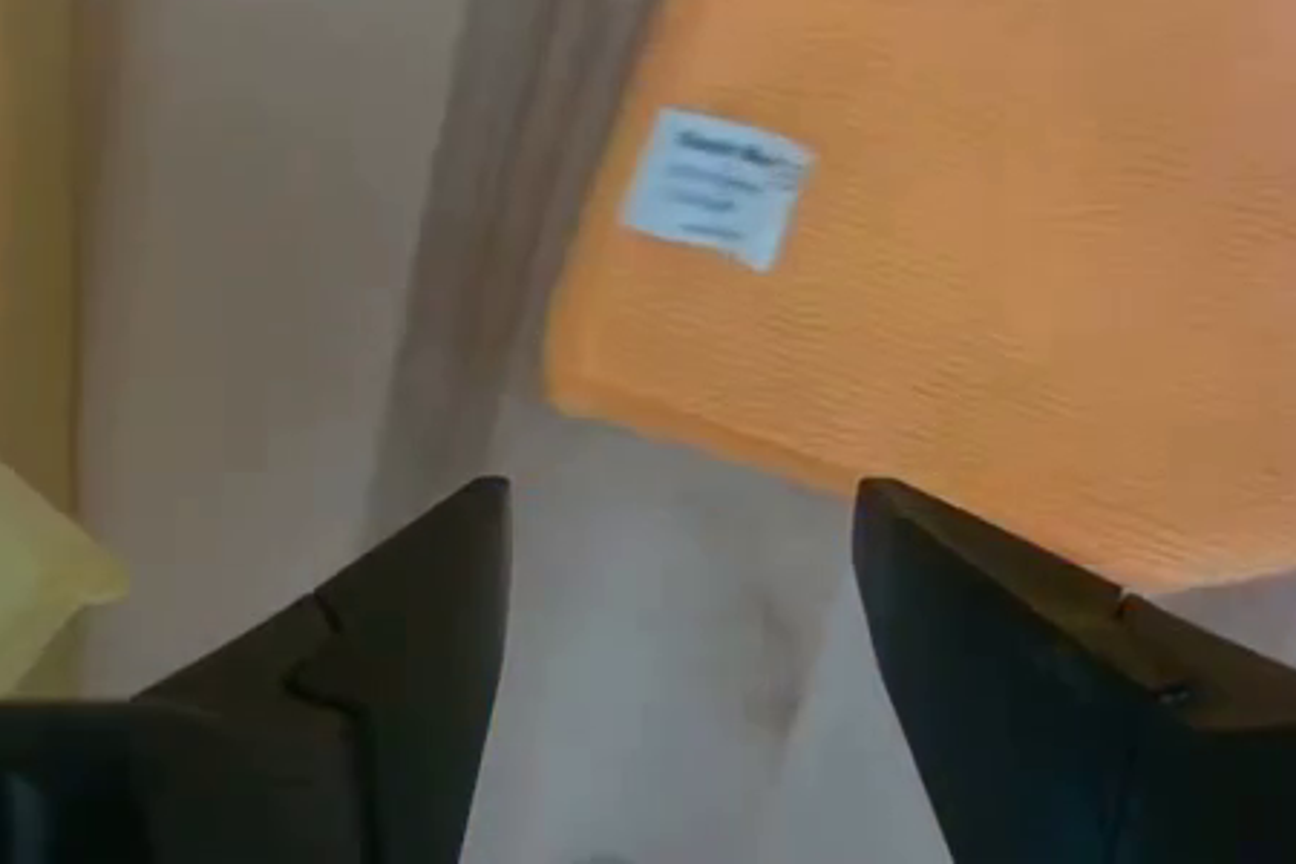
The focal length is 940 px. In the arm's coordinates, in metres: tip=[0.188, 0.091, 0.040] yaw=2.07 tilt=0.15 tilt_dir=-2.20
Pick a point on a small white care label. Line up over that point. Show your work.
Small white care label: at (718, 191)
Spot straight below the gripper: (676, 390)
Gap right in the image ~ 0.006 m
Gap up in the image ~ 0.034 m
Image right, in the arm's axes = (cos(yaw), sin(yaw)) = (cos(2.07), sin(2.07)) = (-0.479, 0.878)
Image up, in the arm's axes = (-sin(yaw), cos(yaw)) = (-0.878, -0.479)
Move = gap right * image right + gap up * image up = 0.006 * (-0.479, 0.878) + 0.034 * (-0.878, -0.479) = (-0.033, -0.011) m
Target = tip + move = (0.188, 0.091) + (-0.033, -0.011) = (0.155, 0.080) m
Length of the move = sqrt((-0.033)**2 + (-0.011)**2) = 0.035 m
Lined up to begin with (within 0.02 m)? 0.035 >= 0.02, so no
